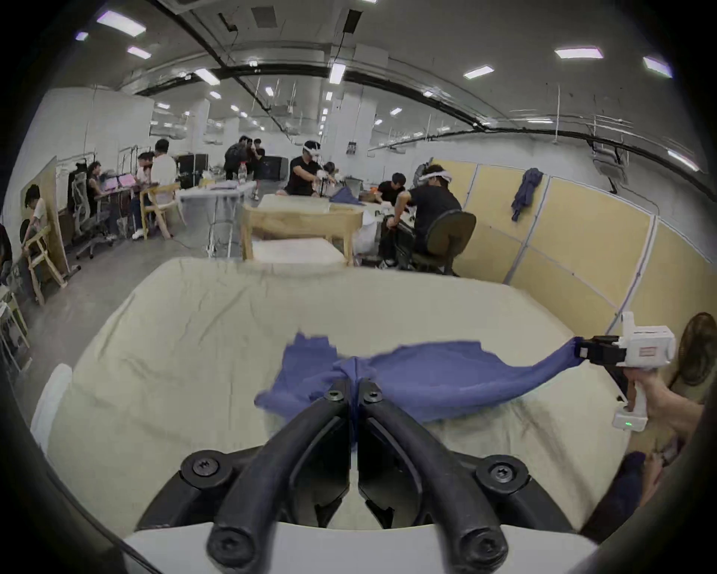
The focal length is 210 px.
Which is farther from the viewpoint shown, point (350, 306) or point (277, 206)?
point (277, 206)

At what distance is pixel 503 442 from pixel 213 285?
89.8cm

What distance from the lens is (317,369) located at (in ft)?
1.329

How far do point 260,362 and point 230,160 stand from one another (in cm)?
524.6

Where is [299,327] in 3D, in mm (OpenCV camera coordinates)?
(-152, 99, 523)

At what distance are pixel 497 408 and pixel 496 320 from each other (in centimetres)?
44.8

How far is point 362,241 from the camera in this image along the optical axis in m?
1.842

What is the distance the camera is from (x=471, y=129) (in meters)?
5.534

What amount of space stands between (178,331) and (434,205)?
4.899 feet

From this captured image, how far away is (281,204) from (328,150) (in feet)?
15.355

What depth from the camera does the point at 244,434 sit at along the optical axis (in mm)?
264

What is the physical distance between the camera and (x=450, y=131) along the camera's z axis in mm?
6468

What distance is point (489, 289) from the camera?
3.304 ft

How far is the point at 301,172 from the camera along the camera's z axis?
2.331 metres

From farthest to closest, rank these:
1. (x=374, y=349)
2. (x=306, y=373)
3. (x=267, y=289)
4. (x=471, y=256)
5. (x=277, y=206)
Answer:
(x=471, y=256) > (x=277, y=206) > (x=267, y=289) > (x=374, y=349) > (x=306, y=373)

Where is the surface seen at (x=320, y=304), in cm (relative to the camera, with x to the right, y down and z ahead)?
(-11.4, 4.9, 62.4)

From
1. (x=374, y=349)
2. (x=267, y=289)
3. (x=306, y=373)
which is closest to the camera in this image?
(x=306, y=373)

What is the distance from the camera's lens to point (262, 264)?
0.774m

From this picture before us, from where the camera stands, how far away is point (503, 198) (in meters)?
1.626

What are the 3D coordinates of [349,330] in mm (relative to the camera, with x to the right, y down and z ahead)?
(-24, 112, 550)

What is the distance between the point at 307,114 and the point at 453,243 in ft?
23.587

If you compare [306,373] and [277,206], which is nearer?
[306,373]

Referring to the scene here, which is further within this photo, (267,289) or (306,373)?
(267,289)
